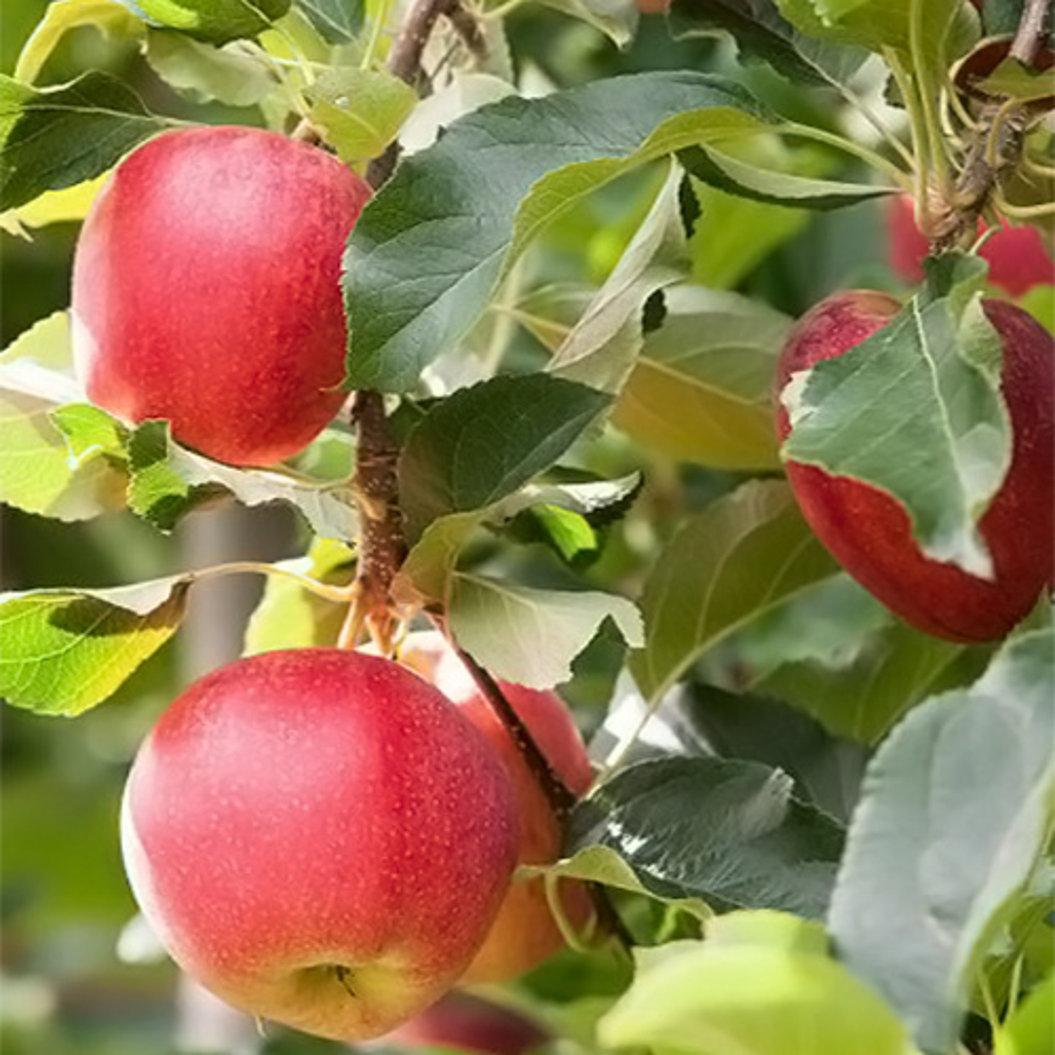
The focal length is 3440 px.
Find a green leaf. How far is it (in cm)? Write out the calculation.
Position in the image: (488, 214)
Edge pixels: (349, 315), (699, 74)
Span in the image = √((699 - 349)² + (315 - 74)²) = 425 px
True span ≈ 8.3 cm
Distance from the camera = focal length · true span / span in the image = 3440 · 8.3 / 425 = 67.2 cm
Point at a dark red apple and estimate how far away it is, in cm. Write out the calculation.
Position in the image: (321, 838)
Edge pixels: (161, 720), (473, 952)
Span in the image = √((473 - 161)² + (952 - 720)²) = 389 px
True span ≈ 7.6 cm
Distance from the camera = focal length · true span / span in the image = 3440 · 7.6 / 389 = 67.2 cm
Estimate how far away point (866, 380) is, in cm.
62.3
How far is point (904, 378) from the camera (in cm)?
61.8
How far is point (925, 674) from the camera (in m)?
0.83
